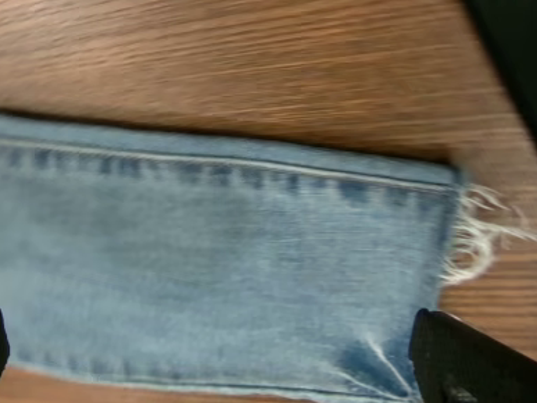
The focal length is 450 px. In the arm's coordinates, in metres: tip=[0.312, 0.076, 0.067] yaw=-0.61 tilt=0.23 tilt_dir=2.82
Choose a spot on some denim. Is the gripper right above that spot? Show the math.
Denim: at (194, 263)
Where the gripper would land: (257, 161)
Offset right in the picture ≈ -0.024 m
Offset up in the picture ≈ -0.053 m
Picture right, in the arm's axes = (cos(yaw), sin(yaw)) = (cos(-0.61), sin(-0.61)) = (0.820, -0.573)
Picture up, in the arm's axes = (-sin(yaw), cos(yaw)) = (0.573, 0.820)
Move = offset right * picture right + offset up * picture up = -0.024 * (0.820, -0.573) + (-0.053) * (0.573, 0.820) = (-0.050, -0.030) m
Goal = tip + move = (0.312, 0.076) + (-0.050, -0.030) = (0.262, 0.046) m
Distance to move = sqrt((-0.050)^2 + (-0.030)^2) = 0.058 m
Lined up (within 0.02 m)? 0.058 >= 0.02, so no
